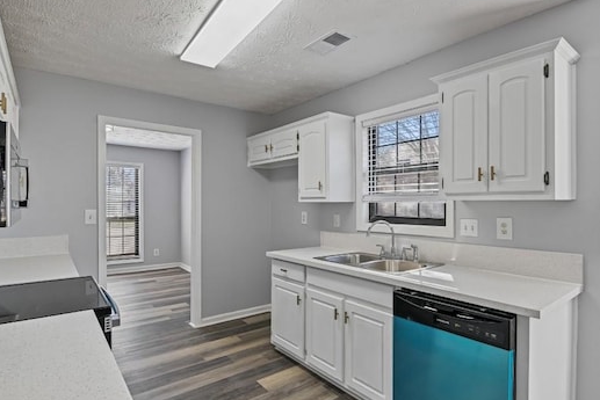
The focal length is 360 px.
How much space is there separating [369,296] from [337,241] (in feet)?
3.95

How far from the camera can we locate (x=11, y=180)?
1568 millimetres

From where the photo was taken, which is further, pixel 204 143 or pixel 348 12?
pixel 204 143

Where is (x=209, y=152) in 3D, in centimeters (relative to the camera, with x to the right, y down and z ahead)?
(-96, -51, 392)

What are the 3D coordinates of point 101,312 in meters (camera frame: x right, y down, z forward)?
(-0.84, 0.48, 1.57)

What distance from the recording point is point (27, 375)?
3.26ft

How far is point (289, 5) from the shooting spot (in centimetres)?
200

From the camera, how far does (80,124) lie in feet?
10.6

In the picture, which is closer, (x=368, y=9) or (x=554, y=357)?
(x=554, y=357)

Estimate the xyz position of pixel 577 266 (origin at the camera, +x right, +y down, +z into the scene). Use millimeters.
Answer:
(1451, 346, 1783)

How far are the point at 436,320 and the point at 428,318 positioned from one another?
5cm

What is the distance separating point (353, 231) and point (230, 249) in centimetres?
154

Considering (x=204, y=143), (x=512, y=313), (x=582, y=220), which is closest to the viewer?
(x=512, y=313)

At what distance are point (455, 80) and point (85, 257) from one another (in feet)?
10.6

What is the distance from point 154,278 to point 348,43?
523cm

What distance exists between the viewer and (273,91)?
3499mm

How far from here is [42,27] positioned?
233 cm

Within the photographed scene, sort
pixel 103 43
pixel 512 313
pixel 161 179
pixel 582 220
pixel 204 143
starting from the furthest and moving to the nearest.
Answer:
pixel 161 179 > pixel 204 143 > pixel 103 43 > pixel 582 220 > pixel 512 313

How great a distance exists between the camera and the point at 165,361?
3.01 meters

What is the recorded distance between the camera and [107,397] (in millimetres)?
860

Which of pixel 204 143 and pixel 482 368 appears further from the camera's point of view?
pixel 204 143

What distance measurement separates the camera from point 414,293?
1912 millimetres

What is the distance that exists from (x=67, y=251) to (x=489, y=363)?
324 centimetres
